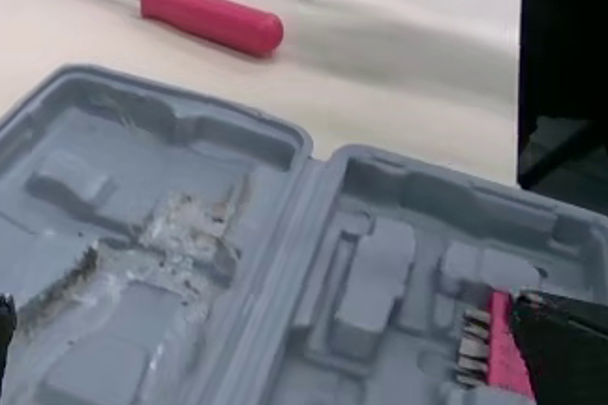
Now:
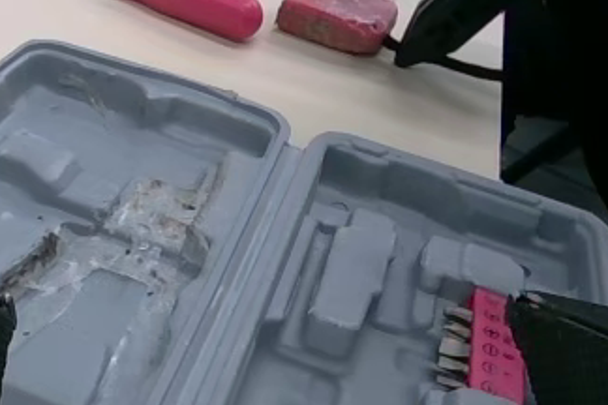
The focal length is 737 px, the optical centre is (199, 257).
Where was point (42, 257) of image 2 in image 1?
[83, 271]
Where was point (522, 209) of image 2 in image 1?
[538, 213]
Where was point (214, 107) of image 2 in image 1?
[240, 124]
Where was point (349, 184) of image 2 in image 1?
[371, 194]
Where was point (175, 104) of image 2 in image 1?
[202, 121]
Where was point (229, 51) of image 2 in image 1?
[251, 66]
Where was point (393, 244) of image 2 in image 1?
[413, 251]
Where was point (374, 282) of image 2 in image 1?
[396, 287]
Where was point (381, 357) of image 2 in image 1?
[405, 358]
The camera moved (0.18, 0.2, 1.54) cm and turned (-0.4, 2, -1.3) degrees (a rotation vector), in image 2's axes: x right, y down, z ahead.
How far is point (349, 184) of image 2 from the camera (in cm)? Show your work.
Same point in image 1: (371, 194)
Lens distortion: small
With the camera's turn undone = (371, 194) rotated by (0.4, -2, 1.3) degrees = (346, 193)
Shift in y = 193 - 184 = 9 px, too small to triangulate
Estimated depth ≈ 28.8 cm
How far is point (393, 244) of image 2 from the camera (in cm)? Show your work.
Same point in image 1: (413, 251)
Lens distortion: small
With the camera's turn undone = (413, 251) rotated by (0.4, -2, 1.3) degrees = (386, 250)
Shift in x = 386 - 393 = -7 px, too small to triangulate
Estimated depth ≈ 25.5 cm
